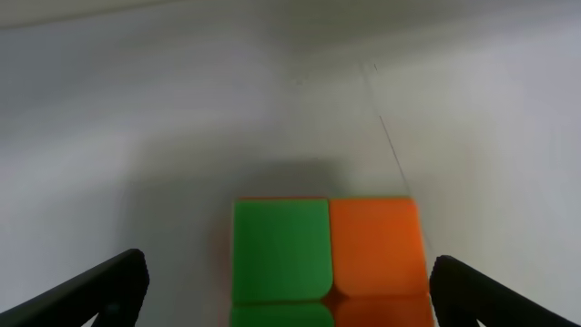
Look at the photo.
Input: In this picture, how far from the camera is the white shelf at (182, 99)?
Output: 0.147 m
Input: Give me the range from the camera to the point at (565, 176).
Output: 0.170 m
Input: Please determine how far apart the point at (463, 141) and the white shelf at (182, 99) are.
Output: 0.152 m
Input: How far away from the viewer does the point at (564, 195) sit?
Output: 0.165 m
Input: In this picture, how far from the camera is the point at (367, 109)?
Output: 0.160 m
